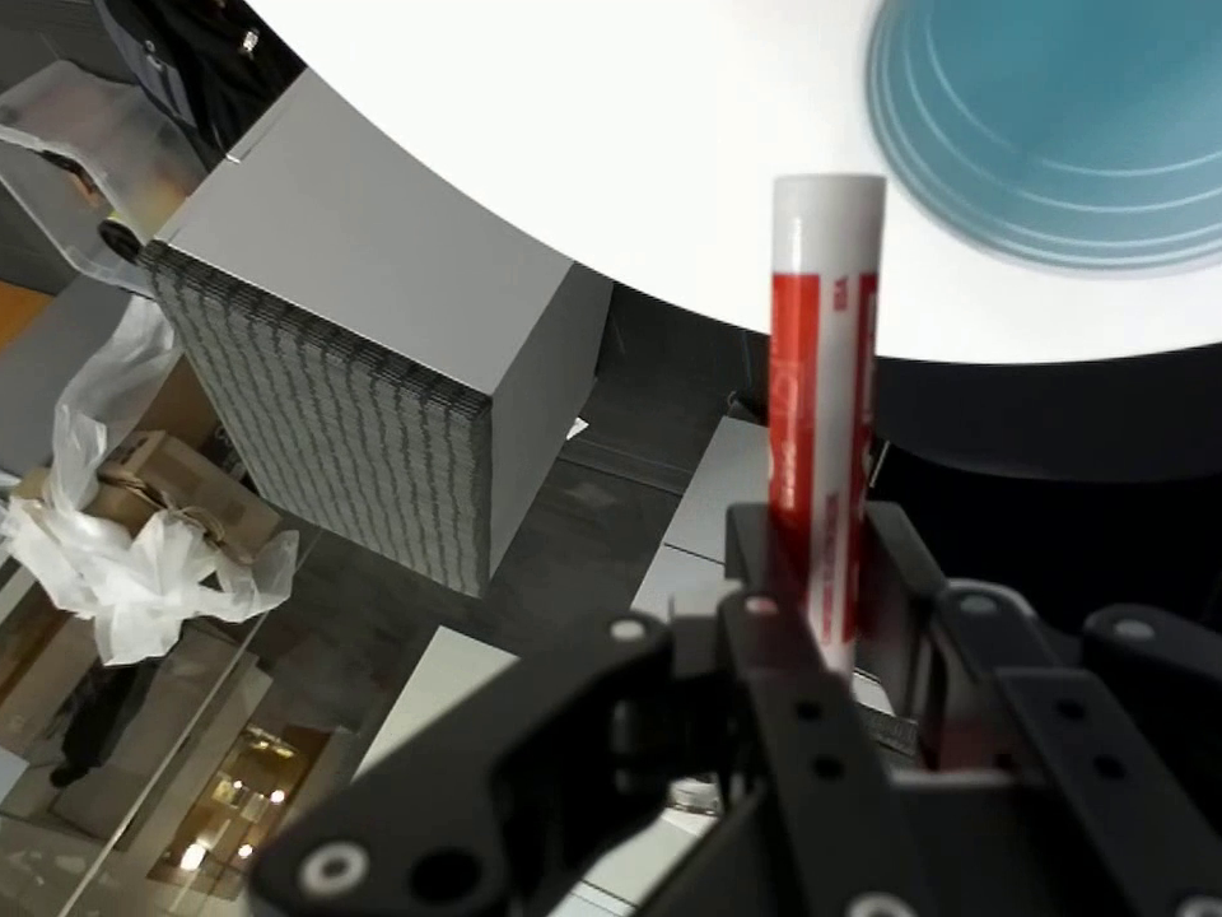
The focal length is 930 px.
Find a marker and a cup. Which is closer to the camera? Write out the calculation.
Marker: pixel (825, 371), depth ≈ 14.6 cm
Cup: pixel (1132, 127), depth ≈ 20.7 cm
Comparison: 14.6 < 20.7
Closer to the camera: marker
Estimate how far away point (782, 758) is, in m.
0.090
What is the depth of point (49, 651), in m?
4.640
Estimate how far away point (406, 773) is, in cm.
9.4
